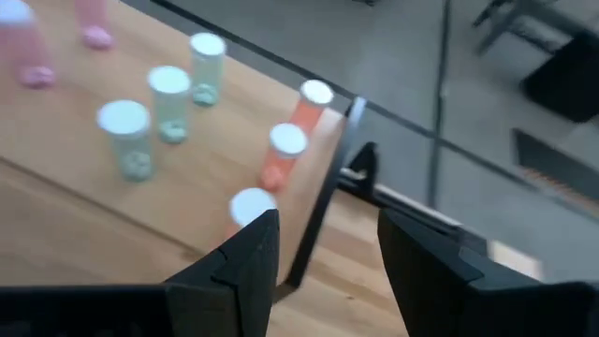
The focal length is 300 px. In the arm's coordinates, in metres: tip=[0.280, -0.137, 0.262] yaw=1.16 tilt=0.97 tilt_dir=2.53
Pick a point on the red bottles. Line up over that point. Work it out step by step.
Red bottles: pixel (285, 154)
Going straight down, the gripper lands at: (270, 291)
Offset right in the image: about -0.005 m, after correcting for the viewing angle (in raw pixels, the point is right of the landing spot)
Offset up in the image: about 0.077 m
Image right, in the arm's axes = (cos(yaw), sin(yaw)) = (cos(1.16), sin(1.16)) = (0.399, 0.917)
Image up, in the arm's axes = (-sin(yaw), cos(yaw)) = (-0.917, 0.399)
Move = offset right * image right + offset up * image up = -0.005 * (0.399, 0.917) + 0.077 * (-0.917, 0.399) = (-0.073, 0.026) m
Target = tip + move = (0.280, -0.137) + (-0.073, 0.026) = (0.207, -0.111) m
Distance to move = sqrt((-0.073)^2 + 0.026^2) = 0.077 m
Lined up before the move (within 0.02 m)? 0.077 >= 0.02, so no
